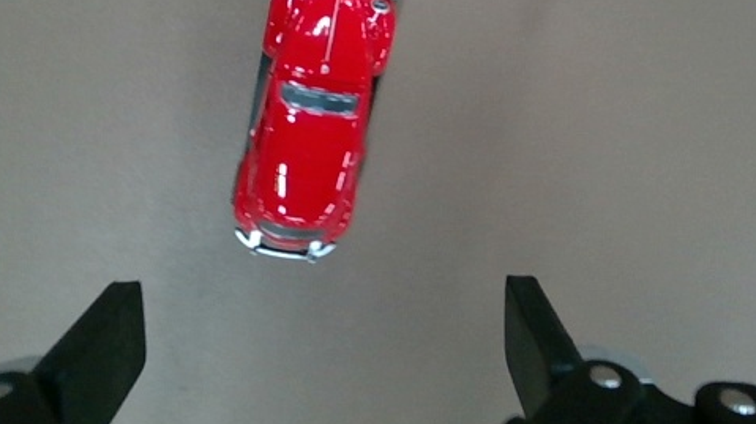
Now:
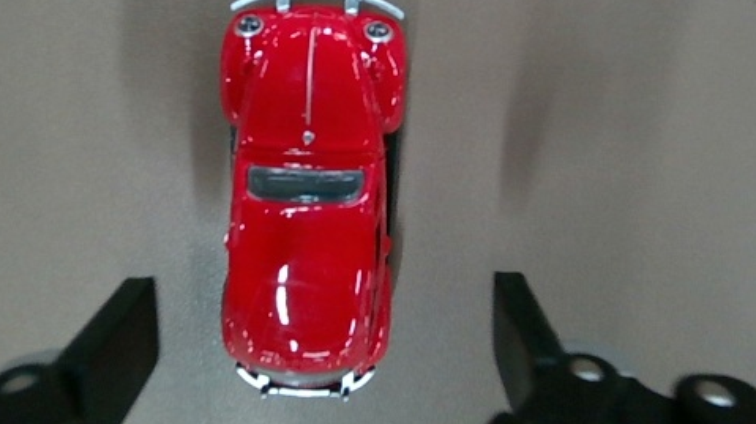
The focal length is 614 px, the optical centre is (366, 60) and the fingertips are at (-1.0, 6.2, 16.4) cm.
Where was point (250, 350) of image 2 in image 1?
[258, 208]
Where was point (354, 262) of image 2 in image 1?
[340, 160]
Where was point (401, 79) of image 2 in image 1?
[389, 41]
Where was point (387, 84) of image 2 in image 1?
[380, 42]
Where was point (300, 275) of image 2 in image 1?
[302, 162]
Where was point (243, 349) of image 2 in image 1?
[252, 207]
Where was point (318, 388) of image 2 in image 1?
[292, 251]
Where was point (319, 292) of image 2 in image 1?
[316, 174]
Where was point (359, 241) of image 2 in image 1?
[347, 146]
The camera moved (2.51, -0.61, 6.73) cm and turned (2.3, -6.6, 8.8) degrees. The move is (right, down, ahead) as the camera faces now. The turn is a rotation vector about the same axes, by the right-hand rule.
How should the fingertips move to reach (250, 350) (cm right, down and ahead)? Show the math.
Same point in image 1: (258, 208)
Lens distortion: small
Corrected for the turn = (258, 208) rotated by (-2.3, 6.6, -8.8) degrees = (354, 242)
Disparity in y = 242 - 350 = -108 px
Pixels from centre = 242 - 60 = 182 px
Depth = (focal length * move down - pixels from centre * move ahead) / disparity = (614 * (-0.61) - 182 * 6.73) / (-108) = (-374.54 - 1224.86) / (-108) = -1599.4 / (-108) = 14.8 cm
Right of the camera = (x - centre x) * depth / focal length = (250 - 366) * 14.8 / 614 = -2.8 cm
Down from the camera = (y - centre y) * depth / focal length = (350 - 60) * 14.8 / 614 = 7.0 cm
Offset = (right, down, depth) - fingertips = (-2.8, 7.0, 14.8) - (-1.0, 6.2, 16.4) = (-1.8, 0.8, -1.6) cm
If I closed now, would that point be between the fingertips? yes
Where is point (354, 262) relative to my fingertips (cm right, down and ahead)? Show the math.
Same point in image 1: (340, 160)
Lens distortion: small
Corrected for the turn = (340, 160) rotated by (-2.3, 6.6, -8.8) degrees = (428, 183)
Disparity in y = 183 - 262 = -79 px
Pixels from centre = 183 - 60 = 123 px
Depth = (focal length * move down - pixels from centre * move ahead) / disparity = (614 * (-0.61) - 123 * 6.73) / (-79) = (-374.54 - 827.79) / (-79) = -1202.33 / (-79) = 15.2 cm
Right of the camera = (x - centre x) * depth / focal length = (354 - 366) * 15.2 / 614 = -0.3 cm
Down from the camera = (y - centre y) * depth / focal length = (262 - 60) * 15.2 / 614 = 5.0 cm
Offset = (right, down, depth) - fingertips = (-0.3, 5.0, 15.2) - (-1.0, 6.2, 16.4) = (0.7, -1.2, -1.2) cm
If I closed now, would that point be between the fingertips? maybe
